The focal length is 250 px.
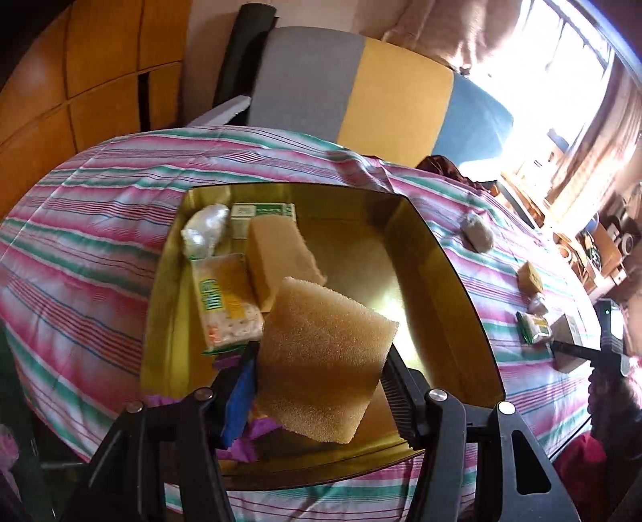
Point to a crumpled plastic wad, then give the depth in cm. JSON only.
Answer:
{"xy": [203, 235], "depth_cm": 22.3}

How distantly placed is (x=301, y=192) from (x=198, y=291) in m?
0.165

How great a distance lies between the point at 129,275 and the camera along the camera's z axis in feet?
0.687

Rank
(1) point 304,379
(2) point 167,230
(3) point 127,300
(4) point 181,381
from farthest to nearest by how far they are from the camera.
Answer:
(2) point 167,230 → (3) point 127,300 → (4) point 181,381 → (1) point 304,379

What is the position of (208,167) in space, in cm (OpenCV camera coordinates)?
(-18.4, -18.9, 35.0)

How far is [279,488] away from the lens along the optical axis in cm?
9.5

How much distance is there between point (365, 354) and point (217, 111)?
82.6cm

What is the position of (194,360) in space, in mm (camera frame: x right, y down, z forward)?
(-104, 66, 179)

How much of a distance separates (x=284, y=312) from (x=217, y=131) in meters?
0.478

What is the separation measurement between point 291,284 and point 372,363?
0.049m

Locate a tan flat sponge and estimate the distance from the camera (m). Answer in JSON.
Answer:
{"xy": [321, 357], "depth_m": 0.099}

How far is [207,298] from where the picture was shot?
0.625ft

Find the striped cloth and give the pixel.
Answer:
(100,209)

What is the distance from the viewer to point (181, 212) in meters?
0.216

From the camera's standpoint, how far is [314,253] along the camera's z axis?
277 millimetres

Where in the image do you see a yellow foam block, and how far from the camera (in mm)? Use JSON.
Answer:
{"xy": [277, 257], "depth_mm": 201}

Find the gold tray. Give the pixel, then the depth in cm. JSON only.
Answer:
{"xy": [433, 281], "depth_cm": 26.1}

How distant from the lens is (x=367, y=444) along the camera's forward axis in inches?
6.52

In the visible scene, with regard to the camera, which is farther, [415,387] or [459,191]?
[459,191]

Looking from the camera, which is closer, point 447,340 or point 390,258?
point 447,340

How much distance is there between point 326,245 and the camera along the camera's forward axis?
0.948 feet

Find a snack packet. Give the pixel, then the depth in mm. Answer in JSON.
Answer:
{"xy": [225, 301], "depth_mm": 193}

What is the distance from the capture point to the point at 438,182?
0.434 metres
